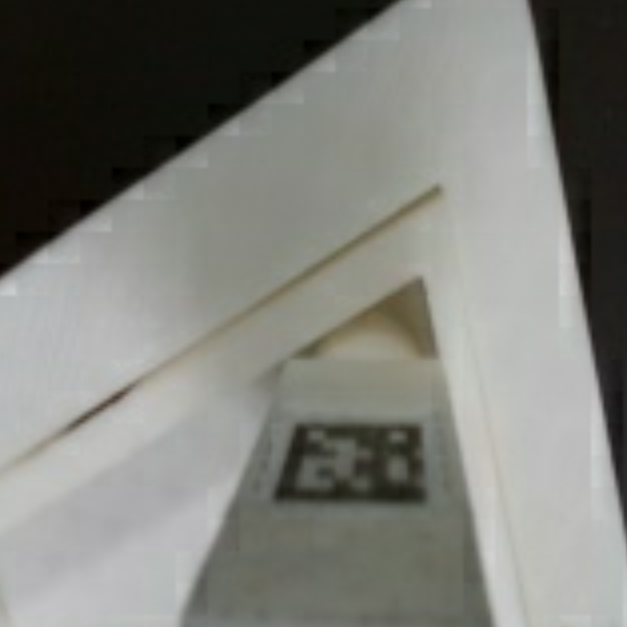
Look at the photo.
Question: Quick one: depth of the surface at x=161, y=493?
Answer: 15.7 centimeters

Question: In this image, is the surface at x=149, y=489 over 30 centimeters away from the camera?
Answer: no

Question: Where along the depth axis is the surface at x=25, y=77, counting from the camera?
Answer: 15.3 centimeters

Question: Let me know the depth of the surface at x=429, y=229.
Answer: 11.7 centimeters

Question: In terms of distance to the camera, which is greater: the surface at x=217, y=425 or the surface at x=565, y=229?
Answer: the surface at x=217, y=425

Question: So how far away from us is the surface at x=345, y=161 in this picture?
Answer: 11.8 centimeters

